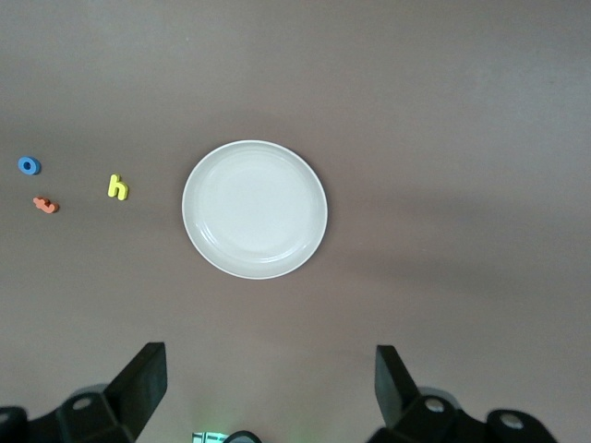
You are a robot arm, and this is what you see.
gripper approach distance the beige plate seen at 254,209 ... 35 centimeters
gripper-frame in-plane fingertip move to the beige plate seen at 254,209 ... left by 5 centimeters and up by 4 centimeters
